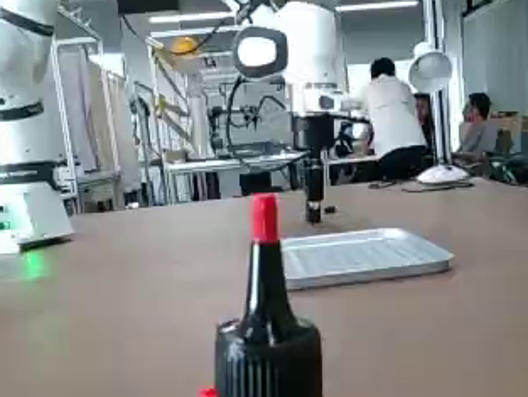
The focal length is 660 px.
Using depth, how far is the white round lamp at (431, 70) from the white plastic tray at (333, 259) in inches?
40.1 inches
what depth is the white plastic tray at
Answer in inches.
29.6 inches
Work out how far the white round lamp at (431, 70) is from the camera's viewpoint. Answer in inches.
63.6 inches
